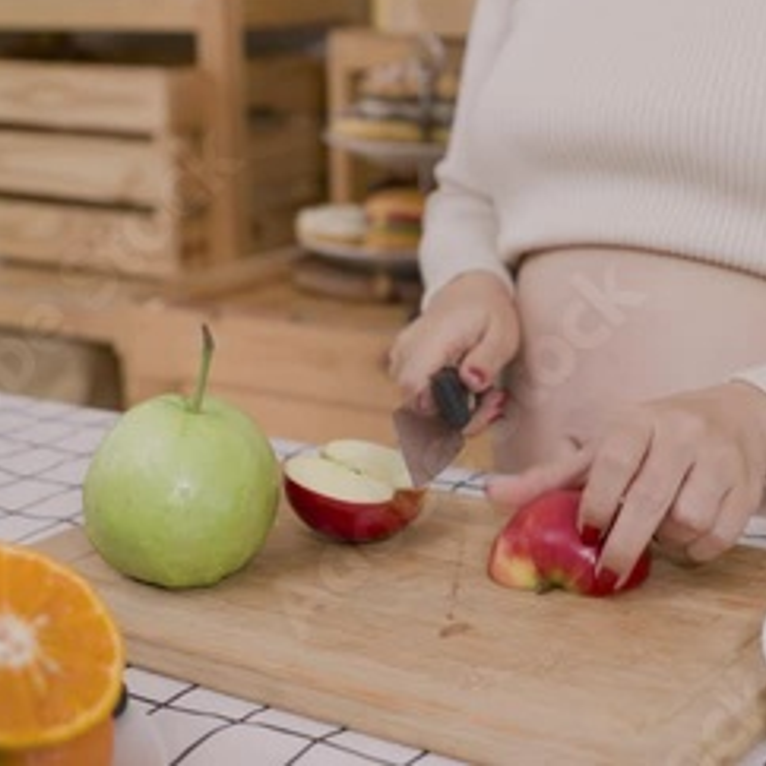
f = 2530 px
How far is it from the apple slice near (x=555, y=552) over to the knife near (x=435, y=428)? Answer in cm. 16.9 centimetres
